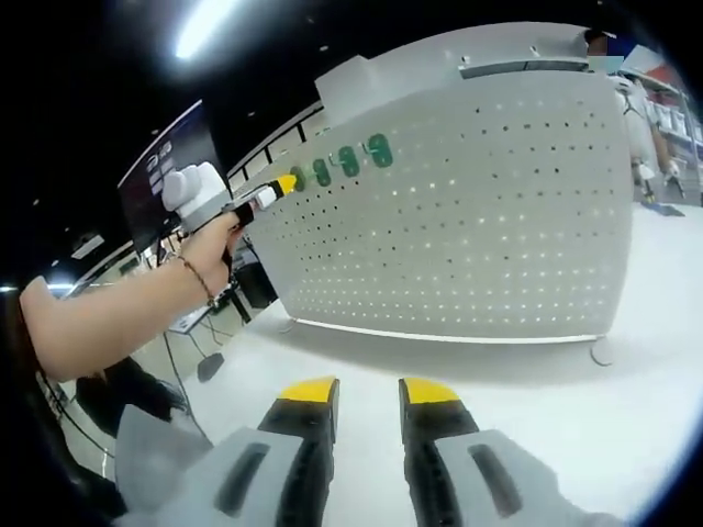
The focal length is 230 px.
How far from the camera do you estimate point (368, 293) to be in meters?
0.409

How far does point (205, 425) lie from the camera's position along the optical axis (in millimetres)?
311

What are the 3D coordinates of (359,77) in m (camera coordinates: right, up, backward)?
(-0.073, 2.355, -2.122)

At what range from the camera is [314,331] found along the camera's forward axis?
0.535 metres

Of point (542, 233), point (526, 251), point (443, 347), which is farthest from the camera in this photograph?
point (443, 347)

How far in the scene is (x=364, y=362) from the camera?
1.289 ft

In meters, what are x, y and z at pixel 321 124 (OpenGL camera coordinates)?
(-0.766, 2.506, -3.399)

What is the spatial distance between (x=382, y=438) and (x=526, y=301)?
268 millimetres

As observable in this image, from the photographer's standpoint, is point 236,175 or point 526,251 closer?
point 526,251

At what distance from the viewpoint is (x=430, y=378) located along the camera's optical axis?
1.038 feet

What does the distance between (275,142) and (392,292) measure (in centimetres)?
480.7

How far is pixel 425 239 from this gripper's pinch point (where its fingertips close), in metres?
0.211

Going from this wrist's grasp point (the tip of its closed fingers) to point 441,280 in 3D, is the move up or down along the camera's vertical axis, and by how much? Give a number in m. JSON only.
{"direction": "up", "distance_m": 0.040}

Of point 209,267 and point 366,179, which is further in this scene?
point 366,179

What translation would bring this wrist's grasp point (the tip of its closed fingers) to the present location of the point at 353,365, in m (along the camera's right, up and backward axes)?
(-0.034, -0.117, -0.268)

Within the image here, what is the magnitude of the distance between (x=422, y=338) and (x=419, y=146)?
0.314m

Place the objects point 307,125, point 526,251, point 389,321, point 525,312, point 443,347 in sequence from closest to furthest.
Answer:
point 526,251 < point 525,312 < point 443,347 < point 389,321 < point 307,125

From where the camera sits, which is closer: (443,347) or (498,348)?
(498,348)

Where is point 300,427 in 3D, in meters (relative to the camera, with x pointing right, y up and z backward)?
(-0.024, -0.057, -0.068)

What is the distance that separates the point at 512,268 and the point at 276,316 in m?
0.638

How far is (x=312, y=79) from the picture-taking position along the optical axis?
232.1 centimetres

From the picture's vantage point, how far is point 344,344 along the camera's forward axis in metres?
0.458

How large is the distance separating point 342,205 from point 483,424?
36.3 centimetres

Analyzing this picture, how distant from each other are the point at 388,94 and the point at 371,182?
106.39 inches

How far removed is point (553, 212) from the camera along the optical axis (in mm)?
196

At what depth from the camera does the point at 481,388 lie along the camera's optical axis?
0.263 m

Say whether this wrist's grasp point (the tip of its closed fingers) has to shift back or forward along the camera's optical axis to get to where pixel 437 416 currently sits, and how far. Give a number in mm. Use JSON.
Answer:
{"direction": "back", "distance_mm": 56}
